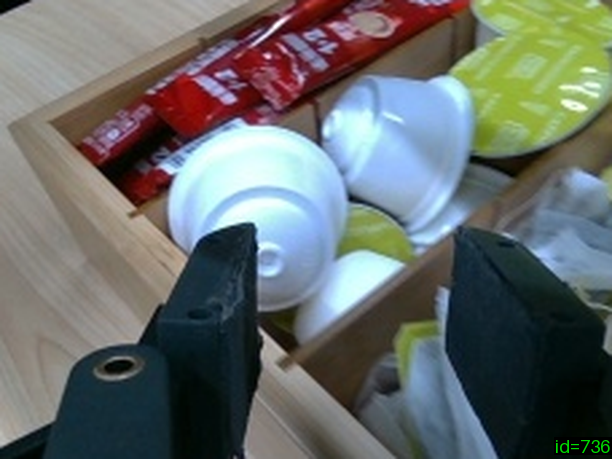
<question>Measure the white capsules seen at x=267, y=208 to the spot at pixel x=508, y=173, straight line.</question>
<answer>About 77 mm, straight-line.</answer>
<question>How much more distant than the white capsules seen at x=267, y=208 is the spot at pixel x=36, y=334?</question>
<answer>Around 88 mm deeper.</answer>
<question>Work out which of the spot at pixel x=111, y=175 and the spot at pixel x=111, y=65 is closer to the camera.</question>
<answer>It's the spot at pixel x=111, y=175.</answer>
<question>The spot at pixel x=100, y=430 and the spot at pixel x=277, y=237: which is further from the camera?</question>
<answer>The spot at pixel x=277, y=237, I'd say.</answer>
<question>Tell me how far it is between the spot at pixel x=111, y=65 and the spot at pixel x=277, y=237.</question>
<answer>Just about 280 mm.</answer>
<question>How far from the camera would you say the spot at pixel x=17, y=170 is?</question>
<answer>317 mm from the camera.</answer>
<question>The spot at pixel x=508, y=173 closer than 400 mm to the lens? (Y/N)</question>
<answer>Y.</answer>
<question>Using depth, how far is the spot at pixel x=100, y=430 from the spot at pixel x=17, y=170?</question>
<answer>Just about 297 mm.</answer>
